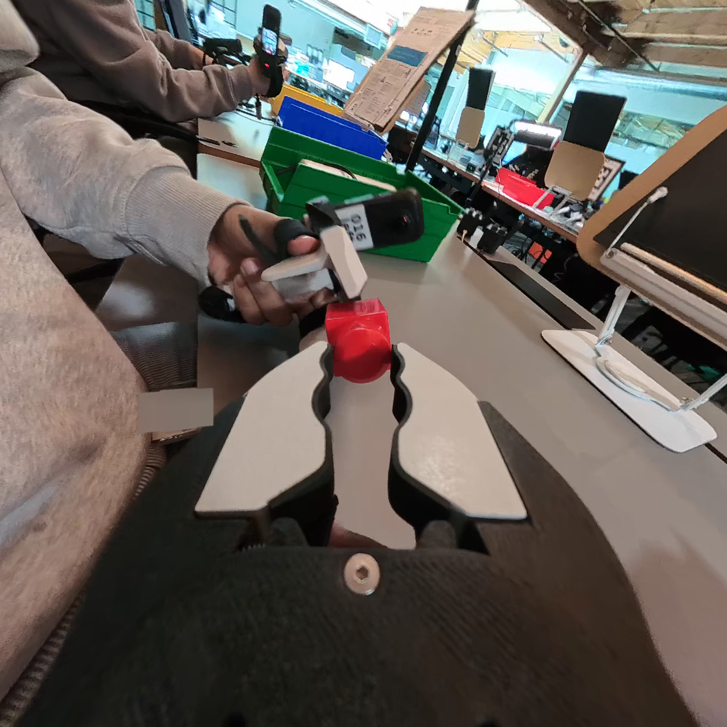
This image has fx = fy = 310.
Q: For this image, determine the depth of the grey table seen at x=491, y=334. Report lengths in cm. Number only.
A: 43.2
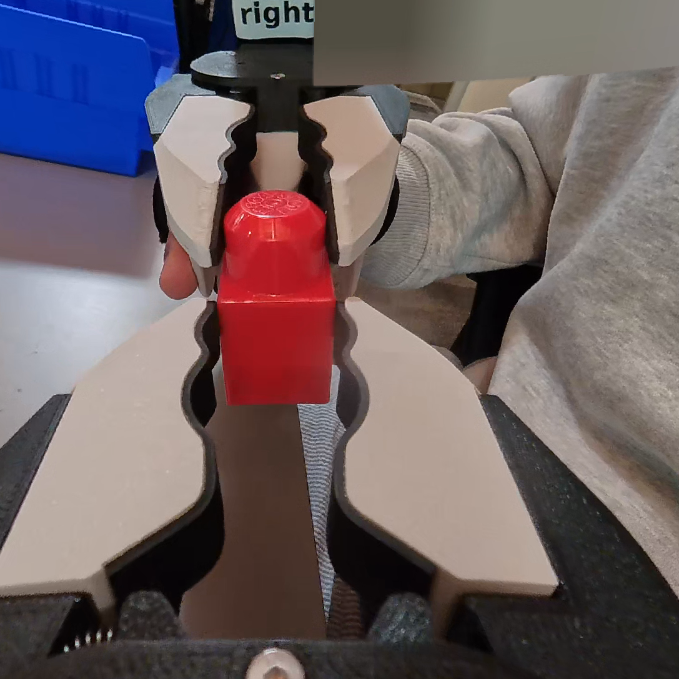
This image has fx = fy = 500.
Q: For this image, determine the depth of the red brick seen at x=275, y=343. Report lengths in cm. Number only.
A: 13.3
